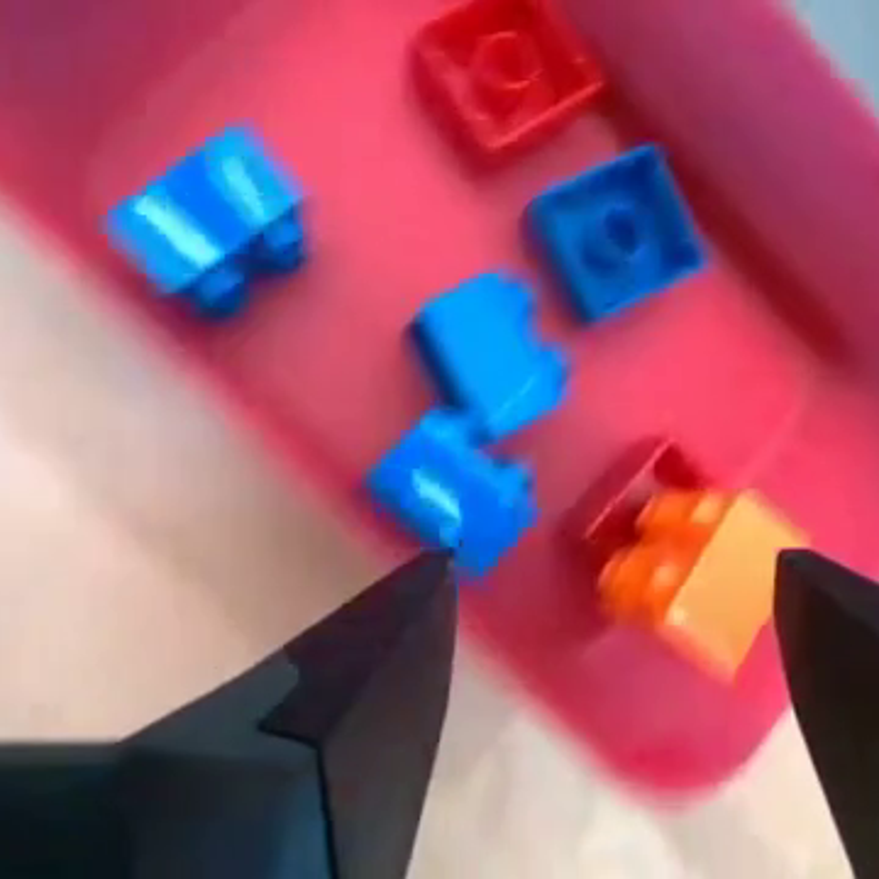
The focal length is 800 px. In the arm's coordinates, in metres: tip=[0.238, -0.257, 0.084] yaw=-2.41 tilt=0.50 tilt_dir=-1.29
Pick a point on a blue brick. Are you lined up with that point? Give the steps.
Blue brick: pixel (452, 491)
Where the gripper would land: (503, 549)
Offset right in the image ≈ -0.016 m
Offset up in the image ≈ 0.014 m
Image right, in the arm's axes = (cos(yaw), sin(yaw)) = (cos(-2.41), sin(-2.41)) = (-0.744, -0.668)
Image up, in the arm's axes = (-sin(yaw), cos(yaw)) = (0.668, -0.744)
Move = offset right × image right + offset up × image up = -0.016 × (-0.744, -0.668) + 0.014 × (0.668, -0.744) = (0.021, 0.000) m
New position = tip + move = (0.238, -0.257) + (0.021, 0.000) = (0.259, -0.257) m
Distance to move = √(0.021² + 0.000²) = 0.021 m
Lined up (within 0.02 m)? 0.021 ≥ 0.02, so no
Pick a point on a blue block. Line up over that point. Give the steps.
Blue block: pixel (611, 223)
Where the gripper would land: (503, 549)
Offset right in the image ≈ 0.021 m
Offset up in the image ≈ 0.076 m
Image right, in the arm's axes = (cos(yaw), sin(yaw)) = (cos(-2.41), sin(-2.41)) = (-0.744, -0.668)
Image up, in the arm's axes = (-sin(yaw), cos(yaw)) = (0.668, -0.744)
Move = offset right × image right + offset up × image up = 0.021 × (-0.744, -0.668) + 0.076 × (0.668, -0.744) = (0.035, -0.071) m
New position = tip + move = (0.238, -0.257) + (0.035, -0.071) = (0.273, -0.328) m
Distance to move = √(0.035² + (-0.071)²) = 0.079 m
Already lined up (within 0.02 m)? 0.079 ≥ 0.02, so no
